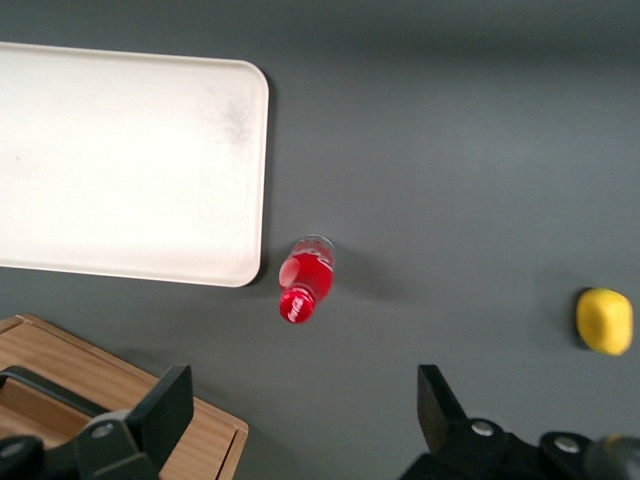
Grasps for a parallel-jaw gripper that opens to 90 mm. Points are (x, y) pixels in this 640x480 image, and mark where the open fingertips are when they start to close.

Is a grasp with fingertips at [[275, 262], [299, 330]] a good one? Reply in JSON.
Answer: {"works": true}

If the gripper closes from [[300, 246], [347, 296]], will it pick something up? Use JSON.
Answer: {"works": false, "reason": "misses"}

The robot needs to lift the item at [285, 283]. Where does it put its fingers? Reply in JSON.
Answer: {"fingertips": [[271, 278], [334, 293]]}

